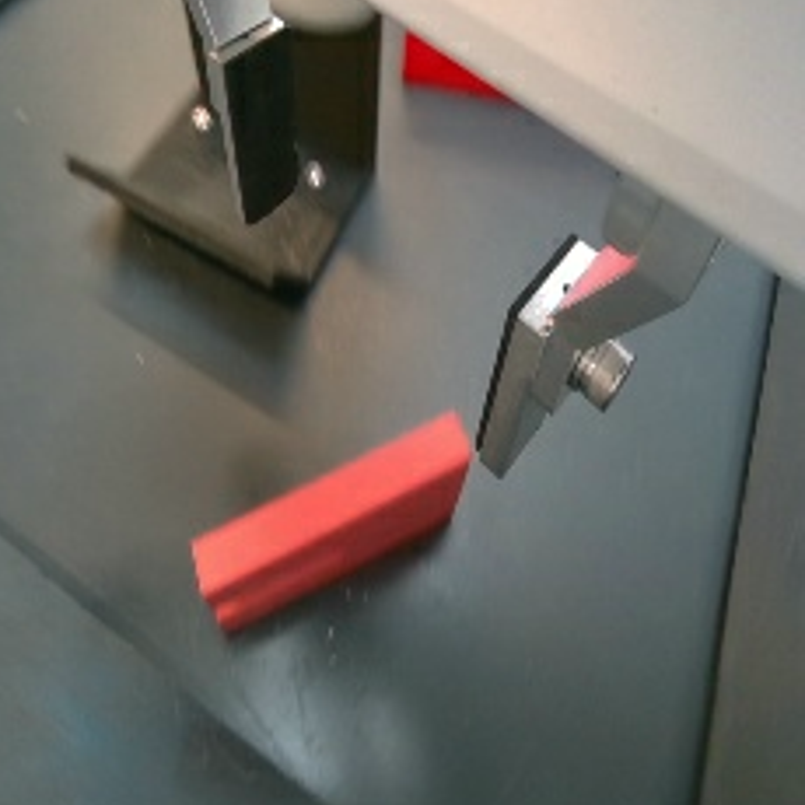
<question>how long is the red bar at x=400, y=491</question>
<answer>98 mm</answer>
